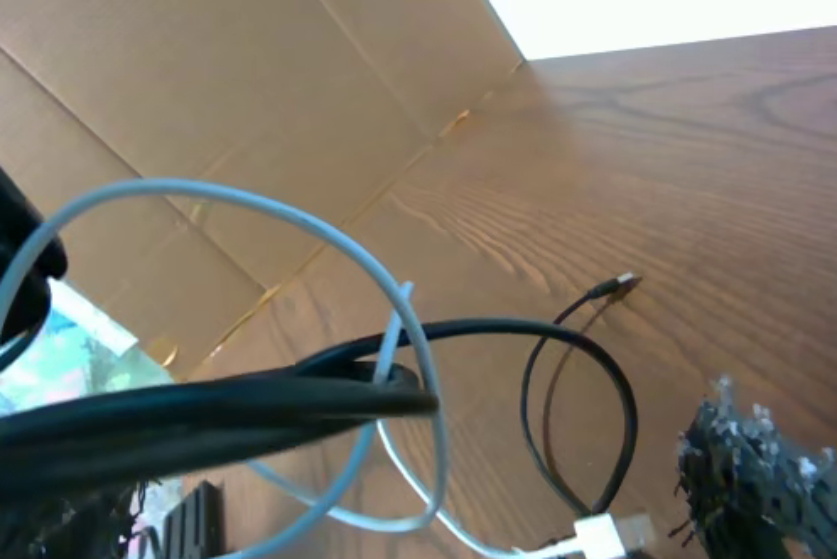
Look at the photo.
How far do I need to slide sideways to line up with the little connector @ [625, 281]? Right 175 mm
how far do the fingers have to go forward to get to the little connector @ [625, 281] About 310 mm
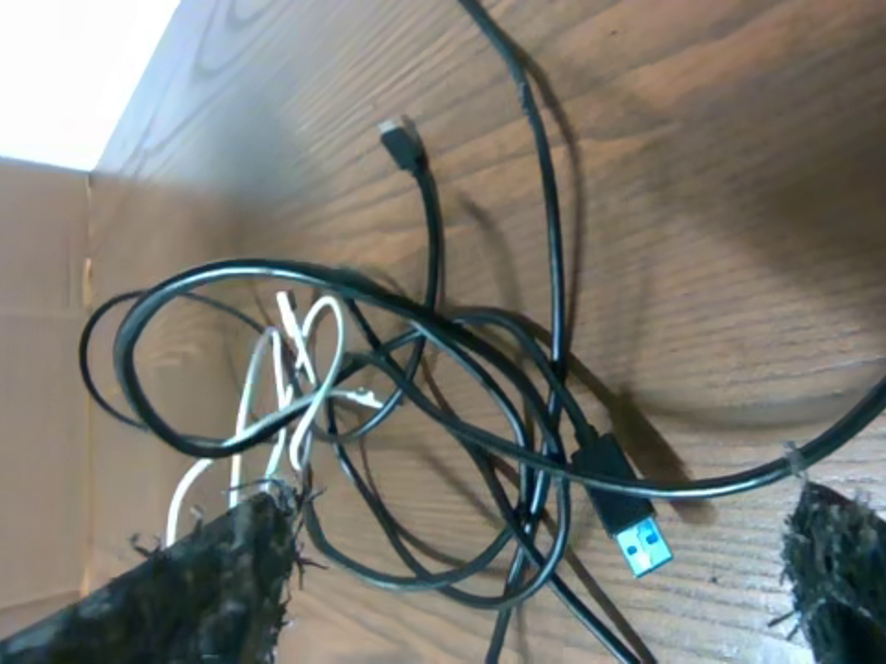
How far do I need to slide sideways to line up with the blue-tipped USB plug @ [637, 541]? Right 33 mm
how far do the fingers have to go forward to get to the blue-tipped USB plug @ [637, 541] About 64 mm
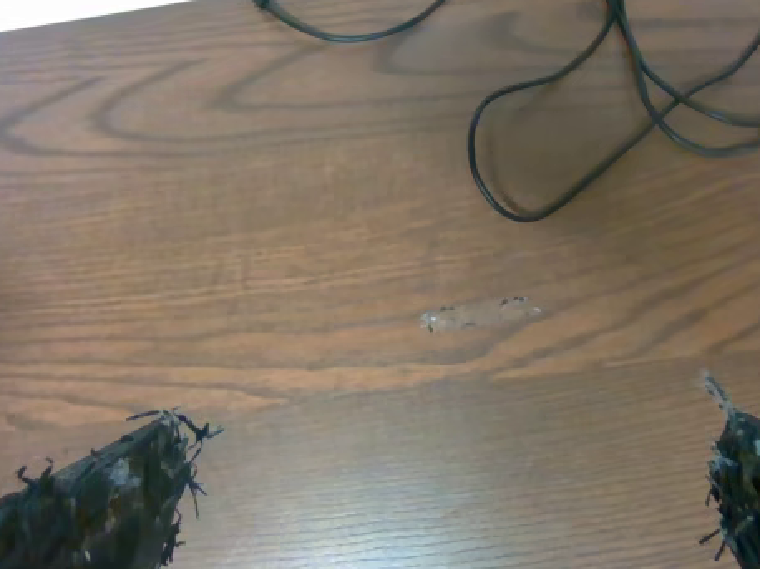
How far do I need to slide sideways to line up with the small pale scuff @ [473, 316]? Right 25 mm
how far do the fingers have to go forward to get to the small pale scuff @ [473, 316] About 257 mm
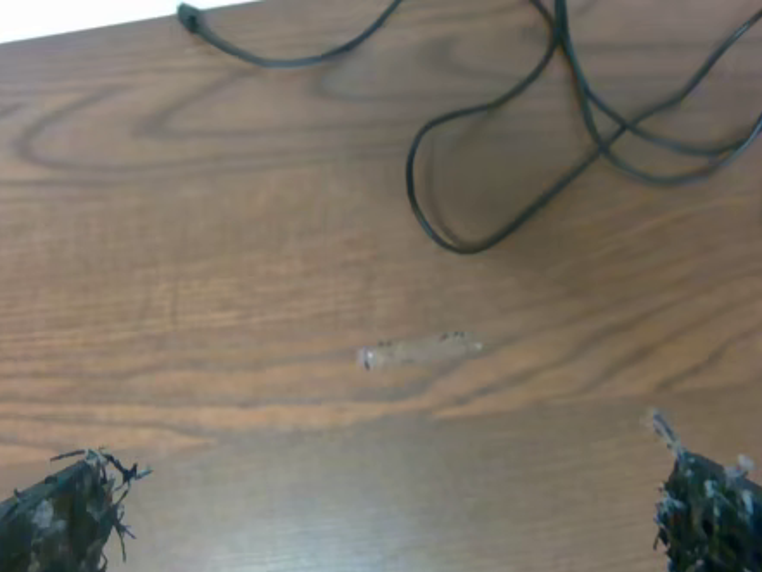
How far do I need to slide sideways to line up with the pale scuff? Right 30 mm
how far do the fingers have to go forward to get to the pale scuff About 257 mm
